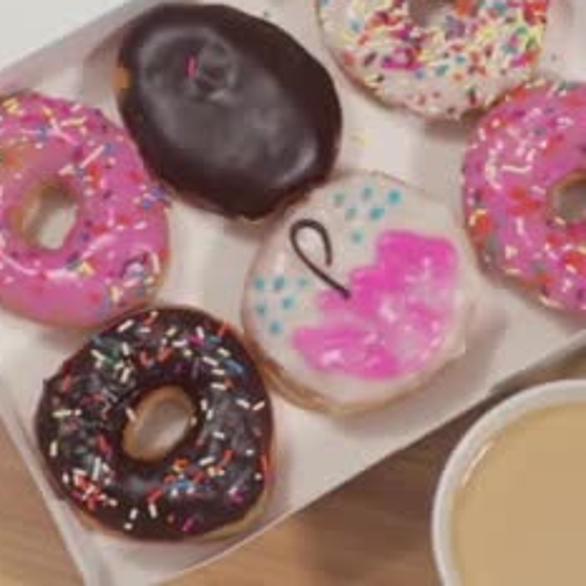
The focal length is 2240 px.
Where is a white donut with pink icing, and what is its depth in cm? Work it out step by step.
Pixel: (360, 293)
Edge pixels: (277, 386), (441, 204)
Apparent size = √((441 - 277)² + (386 - 204)²) = 245 px
Actual size ≈ 9.7 cm
Distance = focal length · actual size / apparent size = 2240 · 9.7 / 245 = 88.7 cm
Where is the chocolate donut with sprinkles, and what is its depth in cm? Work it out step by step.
Pixel: (127, 396)
Edge pixels: (76, 353), (257, 514)
Apparent size = √((257 - 76)² + (514 - 353)²) = 242 px
Actual size ≈ 9.5 cm
Distance = focal length · actual size / apparent size = 2240 · 9.5 / 242 = 87.9 cm
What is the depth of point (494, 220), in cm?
89.7
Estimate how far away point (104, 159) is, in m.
0.910
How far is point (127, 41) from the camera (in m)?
0.910
